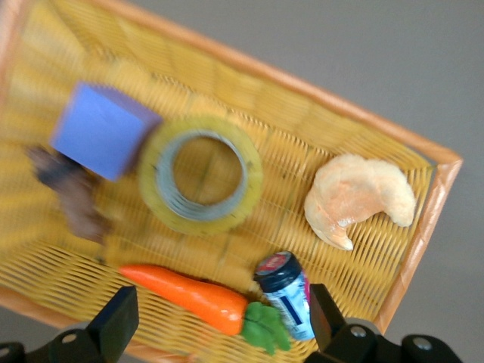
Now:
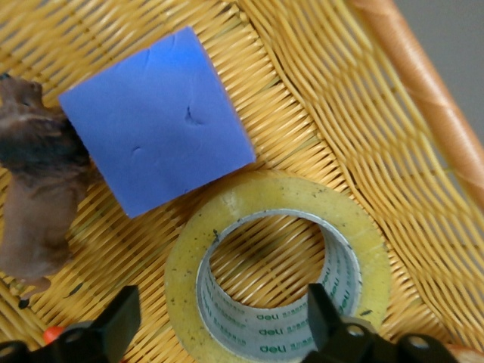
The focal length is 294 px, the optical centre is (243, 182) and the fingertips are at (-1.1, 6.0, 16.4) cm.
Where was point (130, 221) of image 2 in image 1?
[130, 196]
